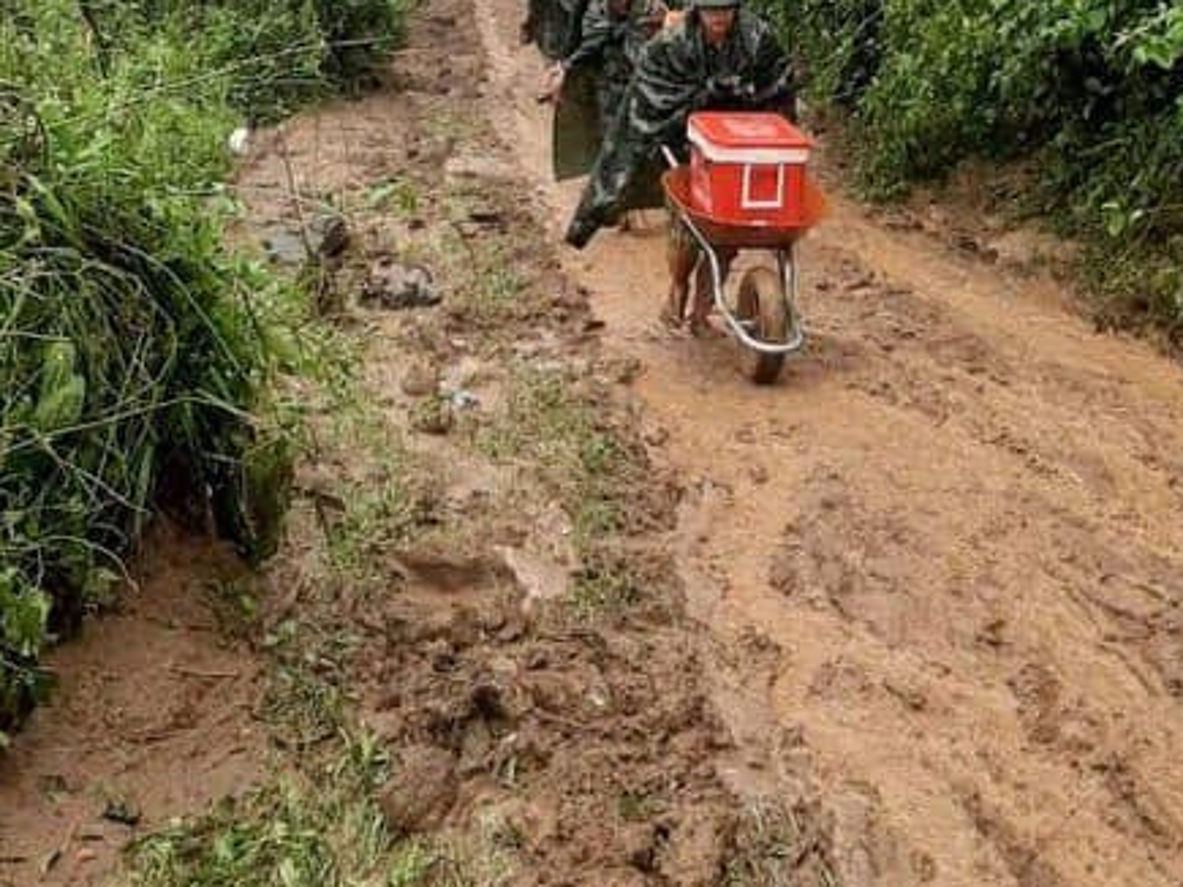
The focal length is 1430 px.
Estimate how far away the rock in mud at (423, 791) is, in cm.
342.0
